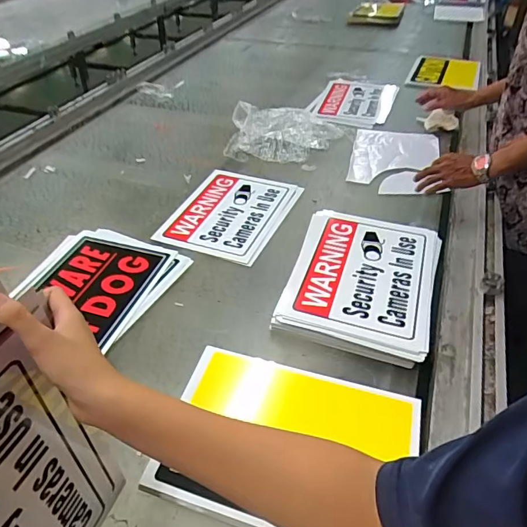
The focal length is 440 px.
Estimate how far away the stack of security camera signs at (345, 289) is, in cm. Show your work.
Endpoints: (275, 307), (429, 350)
True size: about 32.4 cm
Size in pixels = sqrt((429 - 275)^2 + (350 - 307)^2) = 160 px
Depth = focal length * true size / size in pixels = 440 * 32.4 / 160 = 89.1 cm
